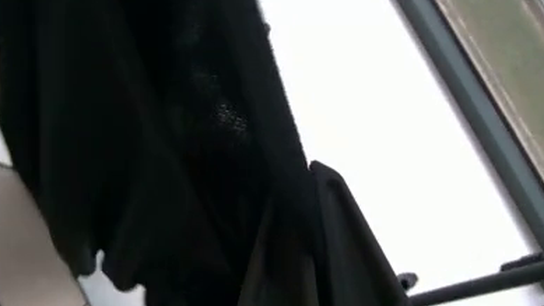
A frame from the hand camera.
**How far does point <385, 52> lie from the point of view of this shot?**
about 1.43 meters

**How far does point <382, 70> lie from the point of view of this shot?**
about 1.39 meters

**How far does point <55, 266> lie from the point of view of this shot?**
about 0.60 meters

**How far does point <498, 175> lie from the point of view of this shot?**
about 1.35 meters

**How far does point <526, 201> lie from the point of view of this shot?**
about 1.30 meters

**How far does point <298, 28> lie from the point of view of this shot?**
about 1.32 meters

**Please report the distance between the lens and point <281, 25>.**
about 1.30 meters

